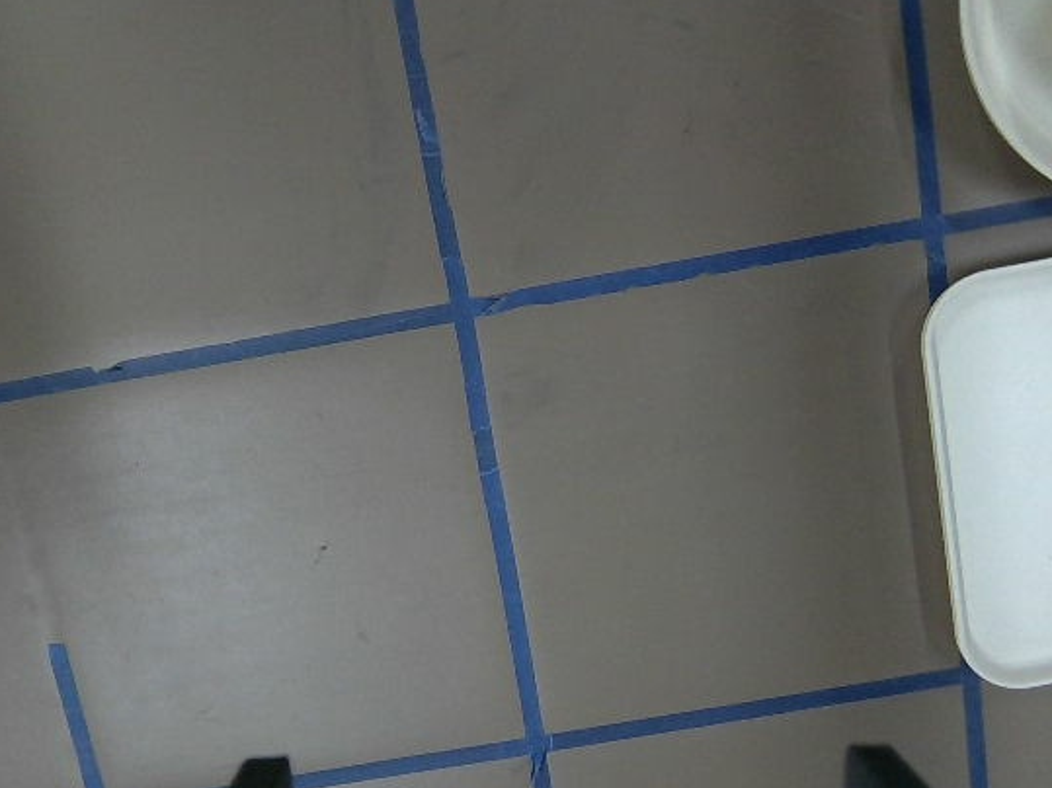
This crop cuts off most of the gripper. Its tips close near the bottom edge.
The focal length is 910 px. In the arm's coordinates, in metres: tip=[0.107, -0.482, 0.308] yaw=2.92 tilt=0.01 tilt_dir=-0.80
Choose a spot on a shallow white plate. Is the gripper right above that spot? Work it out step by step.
Shallow white plate: at (1019, 342)
Spot straight below the gripper: (524, 491)
Offset right in the picture: about 0.251 m
Offset up in the picture: about 0.071 m
Picture right, in the arm's axes = (cos(yaw), sin(yaw)) = (cos(2.92), sin(2.92)) = (-0.976, 0.220)
Picture up, in the arm's axes = (-sin(yaw), cos(yaw)) = (-0.220, -0.976)
Move = offset right * picture right + offset up * picture up = 0.251 * (-0.976, 0.220) + 0.071 * (-0.220, -0.976) = (-0.261, -0.014) m
New position = tip + move = (0.107, -0.482) + (-0.261, -0.014) = (-0.154, -0.496) m
Distance to move = sqrt((-0.261)^2 + (-0.014)^2) = 0.261 m
Lined up (within 0.02 m)? 0.261 >= 0.02, so no
